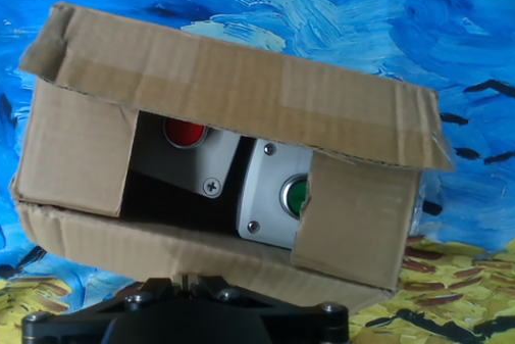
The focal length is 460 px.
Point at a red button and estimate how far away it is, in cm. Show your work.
Pixel: (183, 131)
Opposite edges: (164, 130), (202, 139)
Span in pixels = √((202 − 164)² + (139 − 130)²) = 39 px
Real span ≈ 2.4 cm
Distance from the camera = focal length × real span / span in pixels = 460 × 2.4 / 39 = 28.3 cm
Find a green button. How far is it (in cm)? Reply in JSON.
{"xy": [296, 193], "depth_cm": 29.2}
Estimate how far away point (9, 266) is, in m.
0.372
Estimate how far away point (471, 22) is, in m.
0.385
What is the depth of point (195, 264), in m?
0.240
